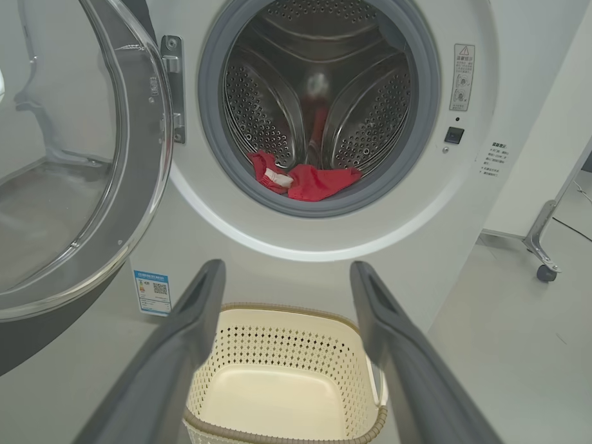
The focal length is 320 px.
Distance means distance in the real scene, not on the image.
As the crow flies, the point at 77,220 to the point at 237,303 is 29 cm.
As the crow flies, the point at 462,48 to the point at 94,117 is 44 cm.
As the crow flies, the point at 356,175 to the point at 89,30 is 38 cm.
Of the point at 156,301 and the point at 94,117, the more distant from the viewpoint is the point at 156,301.
The distance from the camera to the point at 462,48 is 40 cm.
In camera coordinates, the point at 77,220 has a depth of 33 cm.
Seen from the camera, the point at 237,303 lies at a depth of 54 cm.
From where the picture was taken, the point at 356,175 is about 52 cm away.
